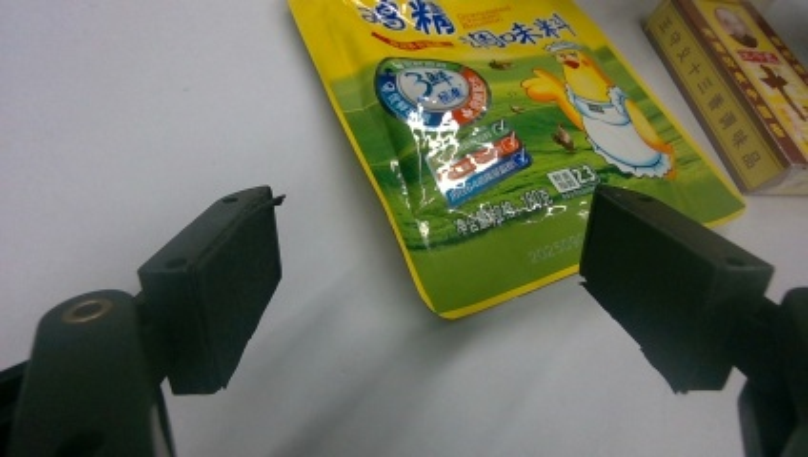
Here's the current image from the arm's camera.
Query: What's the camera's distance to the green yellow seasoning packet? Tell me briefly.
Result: The z-distance from the camera to the green yellow seasoning packet is 140 millimeters.
